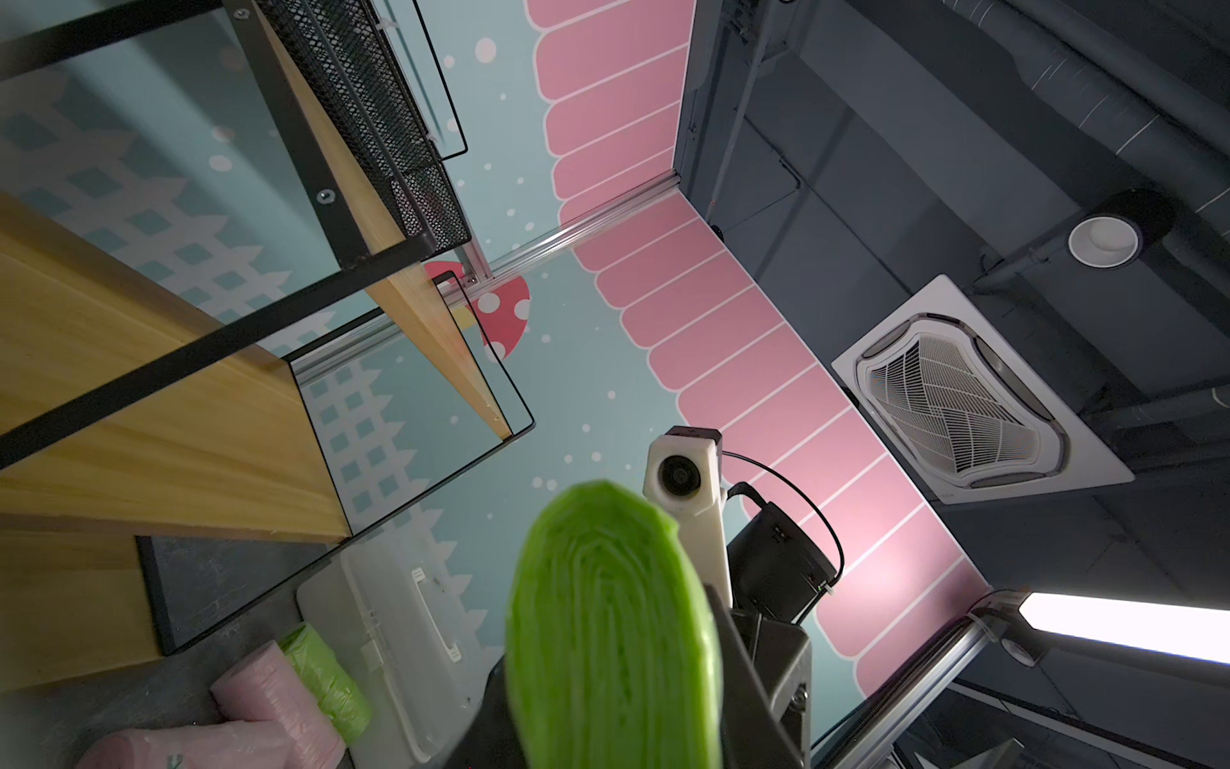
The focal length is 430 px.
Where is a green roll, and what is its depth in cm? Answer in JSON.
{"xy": [343, 703], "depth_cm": 47.9}
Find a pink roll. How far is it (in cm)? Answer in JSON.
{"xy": [258, 690], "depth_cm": 39.8}
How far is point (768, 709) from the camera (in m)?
0.064
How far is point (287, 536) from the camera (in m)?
0.326
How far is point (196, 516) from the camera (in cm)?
25.4
